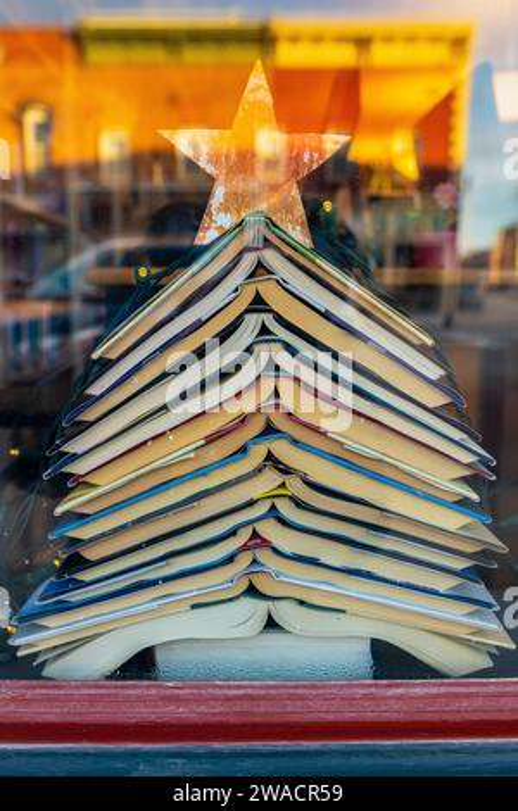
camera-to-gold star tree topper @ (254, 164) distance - 0.819 m
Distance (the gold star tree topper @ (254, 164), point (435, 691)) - 0.383 m
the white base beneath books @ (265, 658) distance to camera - 0.806 m
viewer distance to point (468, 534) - 0.814 m
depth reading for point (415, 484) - 0.805 m
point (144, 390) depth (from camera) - 0.796 m
